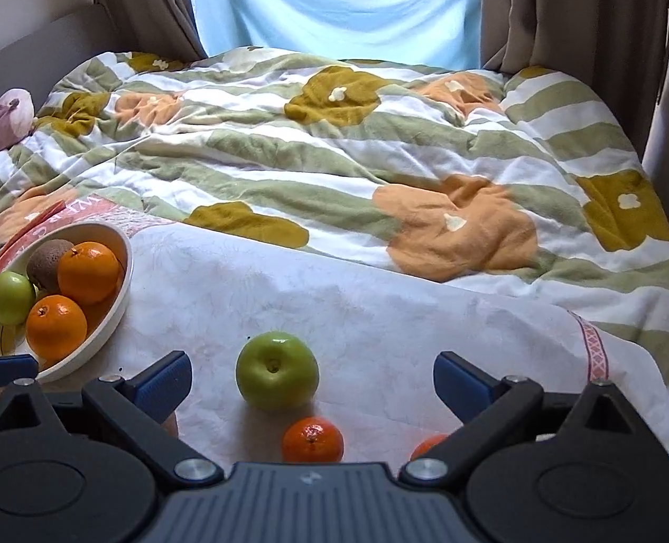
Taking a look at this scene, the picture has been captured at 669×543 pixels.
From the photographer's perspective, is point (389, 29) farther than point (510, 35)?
Yes

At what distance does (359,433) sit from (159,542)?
220mm

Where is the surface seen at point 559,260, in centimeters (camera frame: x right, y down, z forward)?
(35.9, -1.5, 55.5)

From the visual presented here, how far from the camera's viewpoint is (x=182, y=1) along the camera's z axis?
1229 millimetres

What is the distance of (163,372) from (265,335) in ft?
0.455

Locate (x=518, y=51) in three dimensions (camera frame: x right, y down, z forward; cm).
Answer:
(53.4, -61.5, 90.1)

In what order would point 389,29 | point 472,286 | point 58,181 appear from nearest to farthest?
point 472,286
point 58,181
point 389,29

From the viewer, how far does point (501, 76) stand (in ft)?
3.314

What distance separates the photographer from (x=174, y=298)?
33.0cm

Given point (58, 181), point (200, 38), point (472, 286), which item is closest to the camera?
point (472, 286)

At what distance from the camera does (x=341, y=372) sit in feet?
0.903

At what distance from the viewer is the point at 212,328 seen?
30.8 centimetres

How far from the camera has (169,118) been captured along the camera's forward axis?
972 millimetres

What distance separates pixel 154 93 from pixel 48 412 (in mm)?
1252

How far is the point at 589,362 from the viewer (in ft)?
0.800

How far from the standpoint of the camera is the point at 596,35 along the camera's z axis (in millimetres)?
786

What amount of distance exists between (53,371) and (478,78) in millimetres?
1166

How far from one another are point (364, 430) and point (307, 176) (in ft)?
1.823

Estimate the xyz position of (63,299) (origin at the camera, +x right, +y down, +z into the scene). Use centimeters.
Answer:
(-23.0, 2.6, 27.8)

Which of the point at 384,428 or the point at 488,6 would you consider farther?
the point at 488,6

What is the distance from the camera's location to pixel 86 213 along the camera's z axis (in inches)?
17.89

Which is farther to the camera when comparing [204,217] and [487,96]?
[487,96]

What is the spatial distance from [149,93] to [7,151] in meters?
0.504
